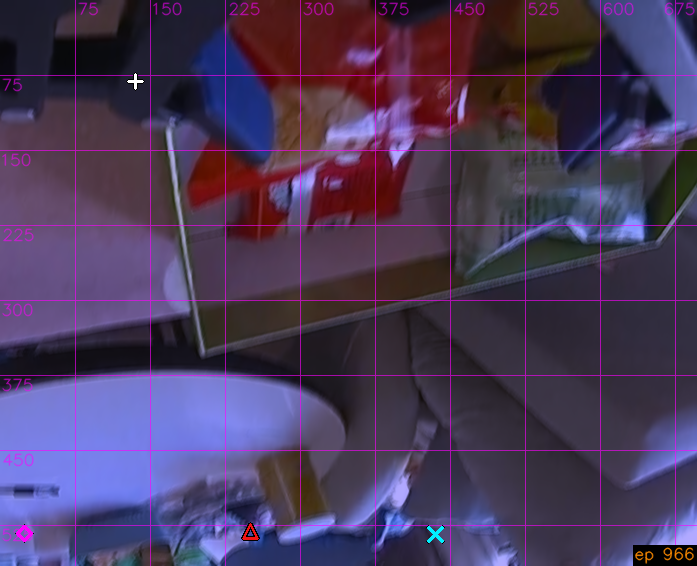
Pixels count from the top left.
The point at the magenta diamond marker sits 0.830 m from the camera.
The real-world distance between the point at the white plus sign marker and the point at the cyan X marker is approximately 2.365 m.
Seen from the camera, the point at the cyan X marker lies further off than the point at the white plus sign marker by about 2.139 m.
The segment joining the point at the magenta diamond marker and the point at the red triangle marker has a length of 0.390 m.
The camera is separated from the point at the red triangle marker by 1.040 m.
